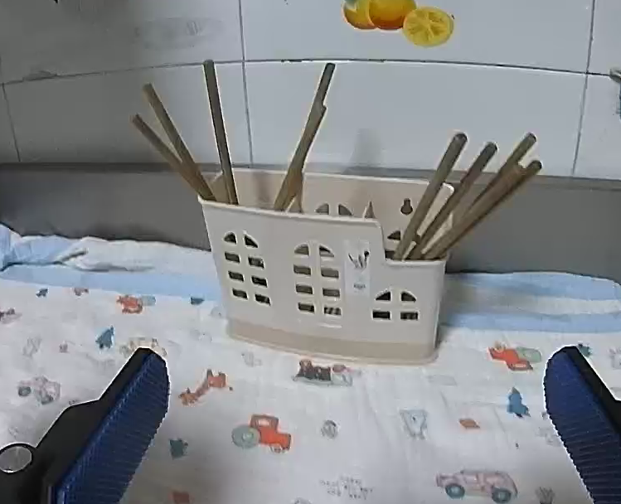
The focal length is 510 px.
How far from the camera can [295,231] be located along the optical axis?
378 millimetres

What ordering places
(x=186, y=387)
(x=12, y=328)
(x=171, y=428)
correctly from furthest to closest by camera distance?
(x=12, y=328) > (x=186, y=387) > (x=171, y=428)

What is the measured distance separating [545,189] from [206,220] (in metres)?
0.32

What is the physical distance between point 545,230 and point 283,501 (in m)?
0.36

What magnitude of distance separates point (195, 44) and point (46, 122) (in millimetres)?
230

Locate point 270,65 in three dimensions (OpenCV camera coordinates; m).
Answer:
(-0.040, -0.178, 0.469)

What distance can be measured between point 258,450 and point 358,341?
0.13 m

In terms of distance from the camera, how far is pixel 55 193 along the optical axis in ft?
1.86

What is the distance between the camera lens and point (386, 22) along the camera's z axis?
0.43m

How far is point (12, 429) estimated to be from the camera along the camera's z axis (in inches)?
14.58

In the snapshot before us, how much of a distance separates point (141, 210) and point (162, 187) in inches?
1.71

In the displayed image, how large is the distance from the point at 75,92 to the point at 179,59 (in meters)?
0.14

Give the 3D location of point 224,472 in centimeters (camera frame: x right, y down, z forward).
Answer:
(-6.5, 16.2, 34.6)

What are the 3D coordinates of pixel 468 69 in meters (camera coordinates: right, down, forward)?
(0.145, -0.168, 0.433)

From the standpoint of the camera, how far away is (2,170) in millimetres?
574

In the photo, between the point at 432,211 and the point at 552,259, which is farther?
the point at 552,259

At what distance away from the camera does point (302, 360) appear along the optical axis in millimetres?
444

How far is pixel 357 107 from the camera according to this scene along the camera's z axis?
1.558ft

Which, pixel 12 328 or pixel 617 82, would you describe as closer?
pixel 617 82

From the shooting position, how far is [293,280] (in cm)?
40.8

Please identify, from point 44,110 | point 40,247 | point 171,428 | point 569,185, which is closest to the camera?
point 171,428

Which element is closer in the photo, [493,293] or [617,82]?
[617,82]

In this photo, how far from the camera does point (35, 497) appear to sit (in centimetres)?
6.8
